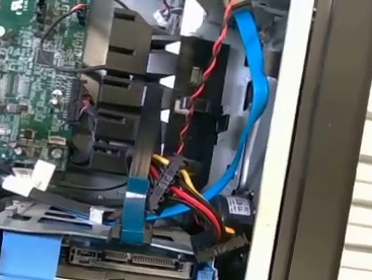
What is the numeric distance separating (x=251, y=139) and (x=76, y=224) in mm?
108

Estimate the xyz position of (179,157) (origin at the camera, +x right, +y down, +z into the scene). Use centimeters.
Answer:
(-0.3, 0.7, 15.2)

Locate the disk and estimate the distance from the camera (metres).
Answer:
(136, 273), 0.186 metres

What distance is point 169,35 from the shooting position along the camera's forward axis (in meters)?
0.254

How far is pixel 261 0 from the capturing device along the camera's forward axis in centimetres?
20.7

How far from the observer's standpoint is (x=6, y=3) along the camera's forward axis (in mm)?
306

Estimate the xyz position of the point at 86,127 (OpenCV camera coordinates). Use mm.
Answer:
(-80, -10, 316)

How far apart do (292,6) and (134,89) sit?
0.333 feet

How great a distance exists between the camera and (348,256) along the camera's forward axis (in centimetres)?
38.1

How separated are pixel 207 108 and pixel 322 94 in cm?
7.0

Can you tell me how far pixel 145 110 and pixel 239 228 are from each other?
0.225 ft

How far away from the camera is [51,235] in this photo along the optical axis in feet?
0.587

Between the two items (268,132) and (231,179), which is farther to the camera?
(231,179)

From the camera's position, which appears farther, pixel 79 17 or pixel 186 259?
pixel 79 17

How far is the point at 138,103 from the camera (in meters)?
0.247

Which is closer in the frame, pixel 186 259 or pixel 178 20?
pixel 186 259

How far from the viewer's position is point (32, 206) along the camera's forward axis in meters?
0.242

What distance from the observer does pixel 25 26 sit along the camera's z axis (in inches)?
12.12
